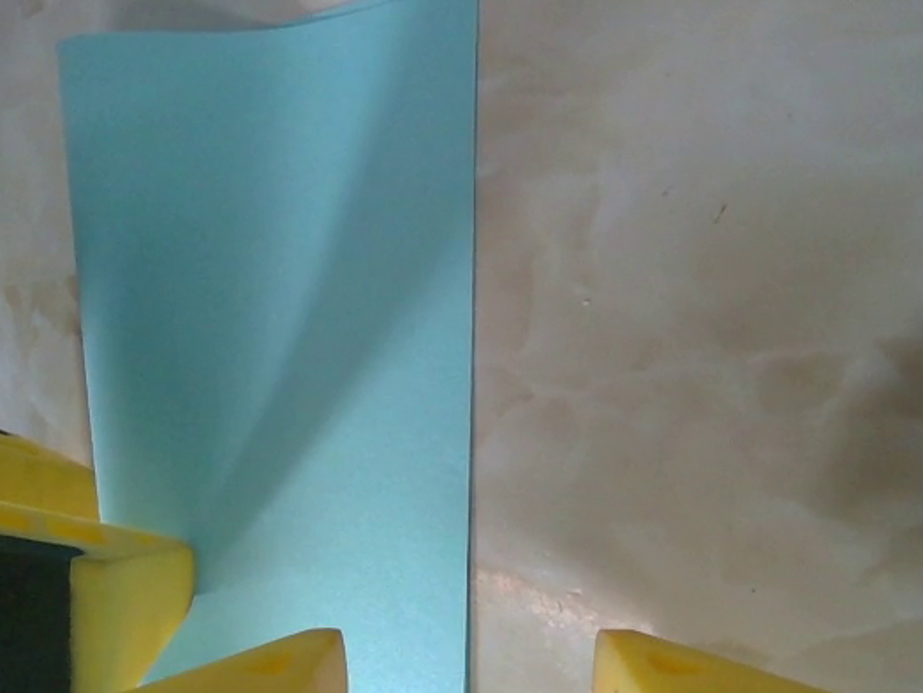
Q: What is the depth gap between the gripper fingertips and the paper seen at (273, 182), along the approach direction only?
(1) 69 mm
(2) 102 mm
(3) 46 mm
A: 1
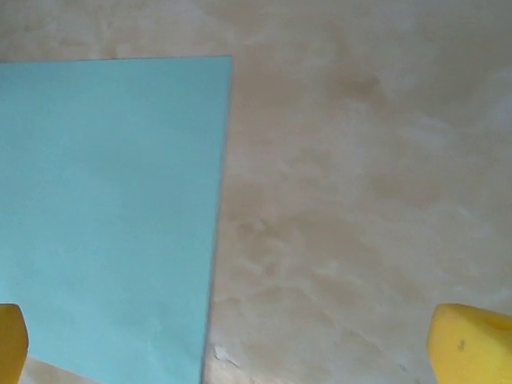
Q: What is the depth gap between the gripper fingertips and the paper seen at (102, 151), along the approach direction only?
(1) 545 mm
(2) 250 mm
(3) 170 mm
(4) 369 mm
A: 3
